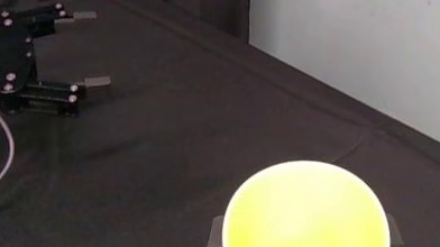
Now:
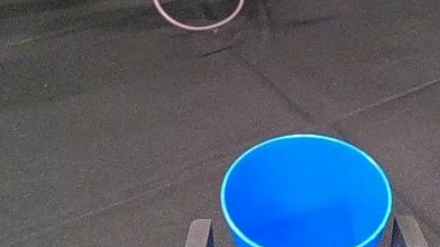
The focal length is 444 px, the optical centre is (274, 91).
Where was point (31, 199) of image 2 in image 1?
out of view
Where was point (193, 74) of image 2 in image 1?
out of view
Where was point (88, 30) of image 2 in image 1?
out of view
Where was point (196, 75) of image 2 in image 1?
out of view
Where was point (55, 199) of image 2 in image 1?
out of view
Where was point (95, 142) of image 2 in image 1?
out of view
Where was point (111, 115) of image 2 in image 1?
out of view
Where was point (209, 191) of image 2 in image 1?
out of view
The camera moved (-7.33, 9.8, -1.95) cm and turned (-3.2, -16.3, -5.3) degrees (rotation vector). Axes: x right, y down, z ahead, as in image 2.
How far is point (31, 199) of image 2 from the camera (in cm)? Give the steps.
Match in image 1: out of view, so can't triangulate
Depth by eye ≈ 27.5 cm
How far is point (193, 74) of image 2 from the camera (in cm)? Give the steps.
Match in image 1: out of view, so can't triangulate
Depth by eye ≈ 38.9 cm
